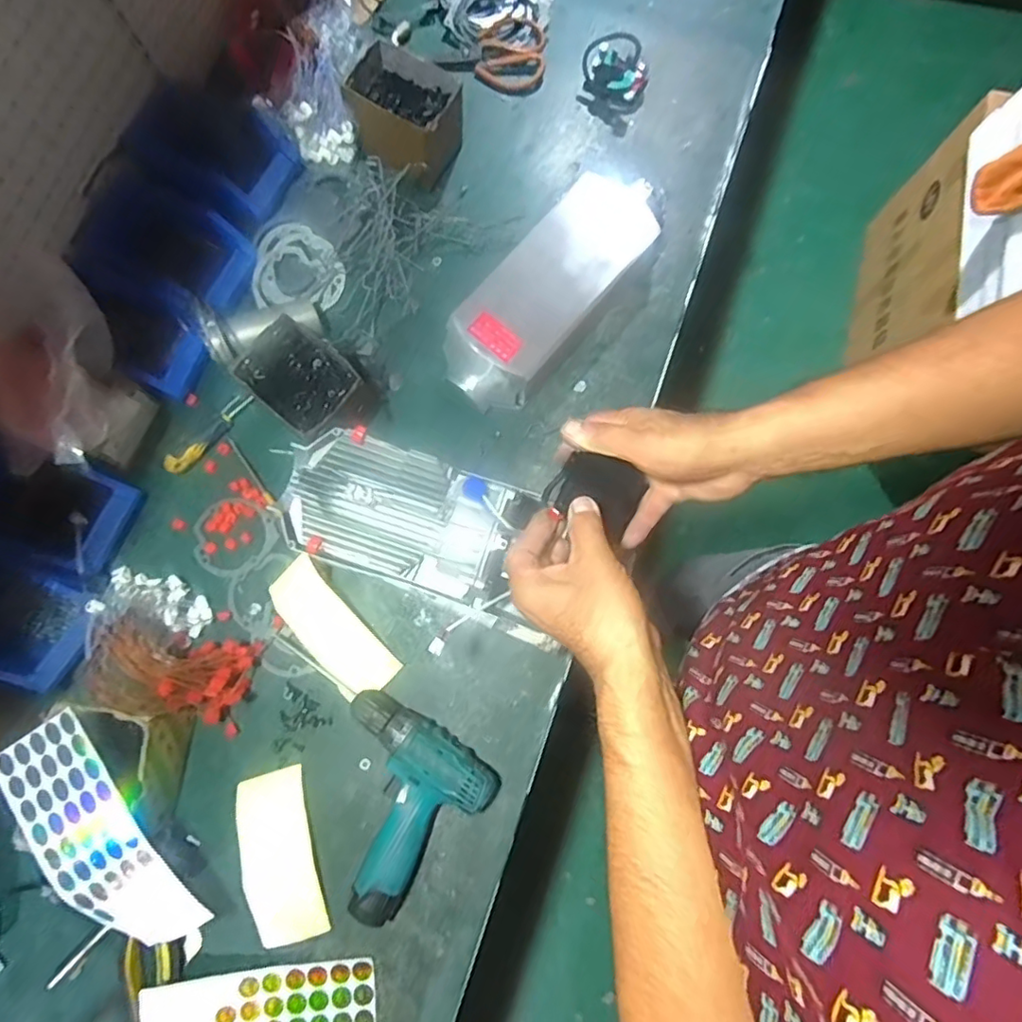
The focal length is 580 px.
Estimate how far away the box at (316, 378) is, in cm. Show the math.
Edges: (258, 334), (365, 425)
True size ~ 17.2 cm
Apparent size = sqrt((365 - 258)**2 + (425 - 334)**2) = 140 px
Depth = focal length * true size / apparent size = 580 * 17.2 / 140 = 71.3 cm
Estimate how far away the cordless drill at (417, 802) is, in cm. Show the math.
Edges: (383, 691), (379, 927)
True size ~ 26.7 cm
Apparent size = sqrt((383 - 379)**2 + (927 - 691)**2) = 236 px
Depth = focal length * true size / apparent size = 580 * 26.7 / 236 = 65.6 cm
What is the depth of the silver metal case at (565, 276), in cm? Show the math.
Edges: (647, 185), (460, 390)
True size ~ 36.3 cm
Apparent size = sqrt((647 - 460)**2 + (390 - 185)**2) = 277 px
Depth = focal length * true size / apparent size = 580 * 36.3 / 277 = 76.0 cm
